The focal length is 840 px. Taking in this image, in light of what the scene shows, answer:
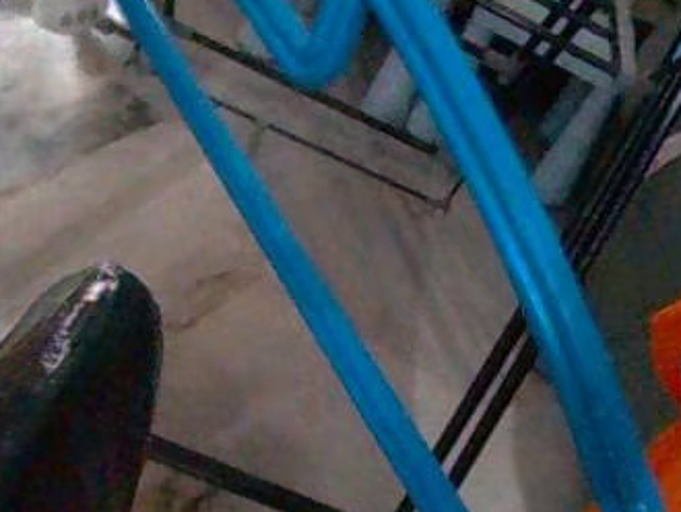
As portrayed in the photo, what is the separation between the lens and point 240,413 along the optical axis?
914 mm

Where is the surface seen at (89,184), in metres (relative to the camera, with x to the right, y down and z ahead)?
(-0.312, -0.087, 1.059)

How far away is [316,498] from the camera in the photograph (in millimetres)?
877

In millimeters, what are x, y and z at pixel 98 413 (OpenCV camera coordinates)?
(-23, 15, 78)

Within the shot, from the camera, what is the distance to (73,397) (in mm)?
74

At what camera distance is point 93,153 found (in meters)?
1.10

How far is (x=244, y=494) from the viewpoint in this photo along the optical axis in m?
0.82

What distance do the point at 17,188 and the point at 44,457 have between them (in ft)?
3.31

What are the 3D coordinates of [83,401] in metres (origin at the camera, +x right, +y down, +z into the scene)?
(-0.023, 0.013, 0.076)

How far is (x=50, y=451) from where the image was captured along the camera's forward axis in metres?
0.07

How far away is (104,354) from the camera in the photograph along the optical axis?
3.26 inches

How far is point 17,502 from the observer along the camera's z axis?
62 mm

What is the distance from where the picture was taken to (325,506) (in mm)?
842
